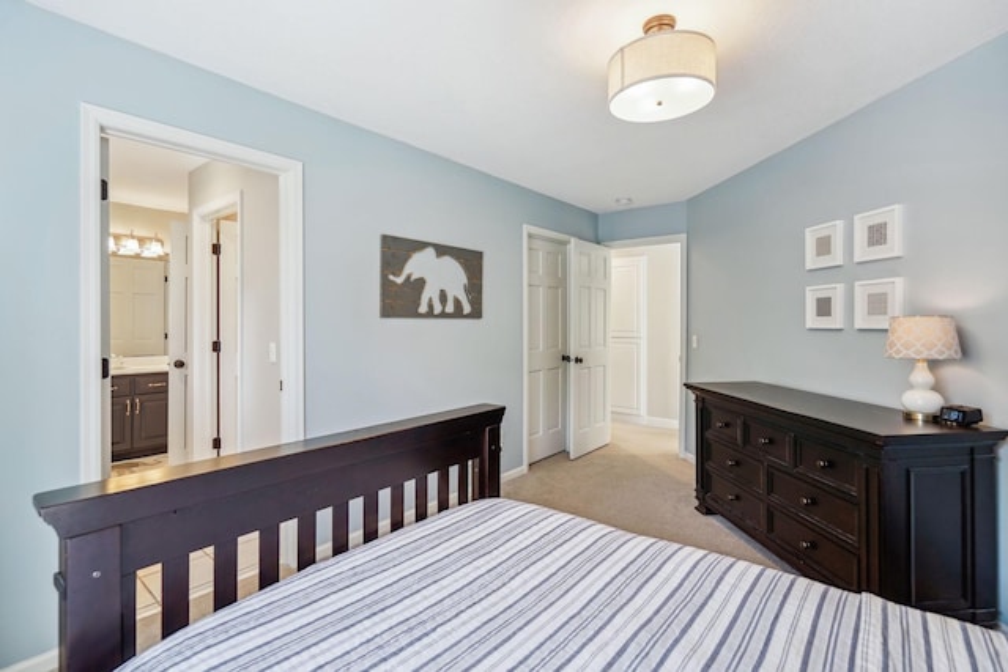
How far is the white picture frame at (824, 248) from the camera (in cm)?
276.4
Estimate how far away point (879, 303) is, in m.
2.416
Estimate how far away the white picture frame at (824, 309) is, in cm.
277.0
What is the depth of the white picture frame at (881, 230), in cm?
240.7
